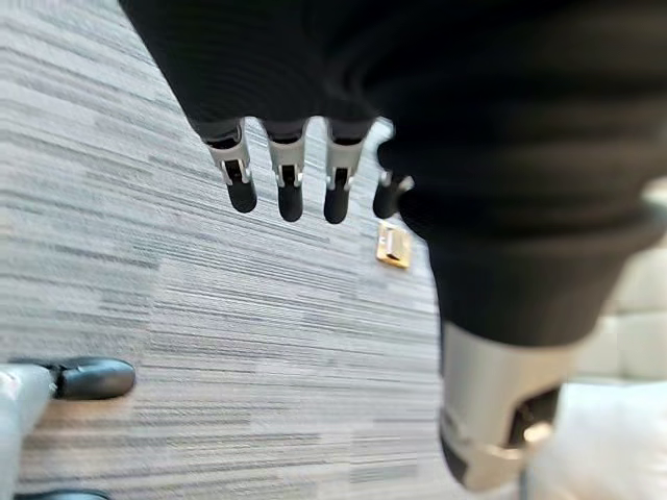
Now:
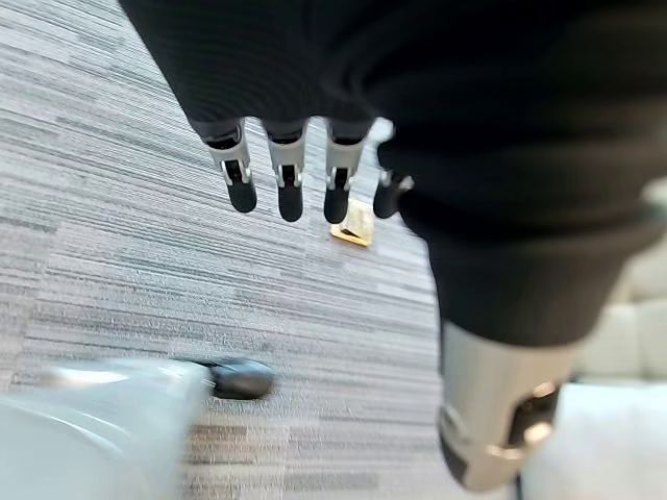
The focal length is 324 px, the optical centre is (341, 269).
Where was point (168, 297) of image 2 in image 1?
[252, 323]
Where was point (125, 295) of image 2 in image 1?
[219, 323]
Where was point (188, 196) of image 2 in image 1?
[262, 229]
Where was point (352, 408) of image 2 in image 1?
[398, 411]
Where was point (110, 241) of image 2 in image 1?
[204, 274]
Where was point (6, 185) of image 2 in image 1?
[111, 225]
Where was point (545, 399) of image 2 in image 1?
on the gripper
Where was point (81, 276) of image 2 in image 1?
[183, 308]
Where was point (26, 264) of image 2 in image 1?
[137, 299]
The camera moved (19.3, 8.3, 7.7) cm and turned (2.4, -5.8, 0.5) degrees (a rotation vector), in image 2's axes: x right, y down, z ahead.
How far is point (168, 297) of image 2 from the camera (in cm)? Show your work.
Same point in image 1: (252, 323)
Lens distortion: small
Without the rotation = (252, 323) rotated by (-2.4, 5.8, -0.5) degrees = (286, 336)
Shift in x = 286 - 168 = 118 px
Pixels from centre = 286 - 341 = -55 px
Depth = (focal length * move right - pixels from centre * move ahead) / shift = (324 * 19.3 - (-55) * 7.7) / 118 = (6253.2 - (-423.5)) / 118 = 6676.7 / 118 = 56.6 cm
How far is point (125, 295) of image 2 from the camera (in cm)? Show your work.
Same point in image 1: (219, 323)
Lens distortion: small
Without the rotation = (219, 323) rotated by (-2.4, 5.8, -0.5) degrees = (255, 336)
Shift in x = 255 - 125 = 130 px
Pixels from centre = 255 - 341 = -86 px
Depth = (focal length * move right - pixels from centre * move ahead) / shift = (324 * 19.3 - (-86) * 7.7) / 130 = (6253.2 - (-662.2)) / 130 = 6915.4 / 130 = 53.2 cm
